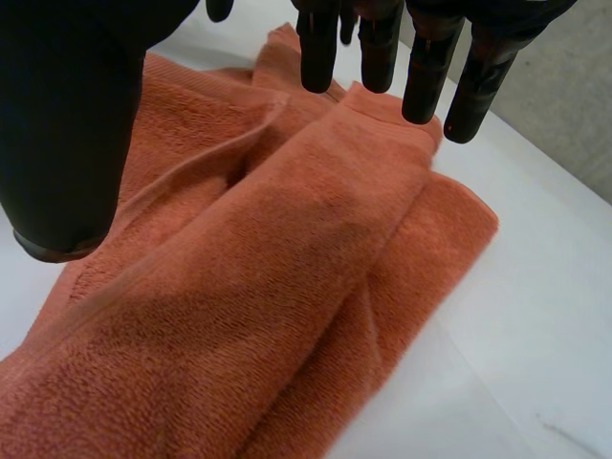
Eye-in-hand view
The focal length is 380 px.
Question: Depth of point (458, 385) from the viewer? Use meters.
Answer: Approximately 0.216 m.

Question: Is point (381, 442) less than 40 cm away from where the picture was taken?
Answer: Yes.

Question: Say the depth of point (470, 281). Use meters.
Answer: Point (470, 281) sits about 0.292 m away.

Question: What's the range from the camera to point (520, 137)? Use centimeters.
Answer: Somewhere near 68.8 cm.

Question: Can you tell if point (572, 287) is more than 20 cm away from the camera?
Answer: Yes.

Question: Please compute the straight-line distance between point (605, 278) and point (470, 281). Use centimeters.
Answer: About 21.0 cm apart.

